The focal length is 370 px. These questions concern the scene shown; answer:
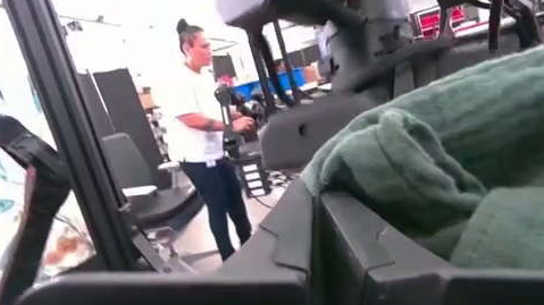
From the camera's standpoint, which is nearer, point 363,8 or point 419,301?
point 419,301

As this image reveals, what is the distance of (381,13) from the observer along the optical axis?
21.1 cm

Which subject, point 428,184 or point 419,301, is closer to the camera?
point 419,301

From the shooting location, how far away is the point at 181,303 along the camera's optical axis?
3.5 cm

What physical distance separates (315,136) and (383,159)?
7.8cm

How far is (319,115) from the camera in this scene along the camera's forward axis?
6.53 inches

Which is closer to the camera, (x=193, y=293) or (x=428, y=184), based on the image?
(x=193, y=293)

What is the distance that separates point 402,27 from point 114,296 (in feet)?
0.708

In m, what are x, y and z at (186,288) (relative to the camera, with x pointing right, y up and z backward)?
(-0.008, -0.012, -0.034)

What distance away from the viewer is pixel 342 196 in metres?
0.089

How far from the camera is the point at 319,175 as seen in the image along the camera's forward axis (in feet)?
0.319

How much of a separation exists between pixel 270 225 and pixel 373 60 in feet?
0.546

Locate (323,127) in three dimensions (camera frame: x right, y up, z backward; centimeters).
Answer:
(2.3, 1.1, -16.5)

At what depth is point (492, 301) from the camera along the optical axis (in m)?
0.035

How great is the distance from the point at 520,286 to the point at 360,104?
0.130 m

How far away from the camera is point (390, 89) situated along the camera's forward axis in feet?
0.681

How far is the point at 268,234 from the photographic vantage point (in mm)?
70
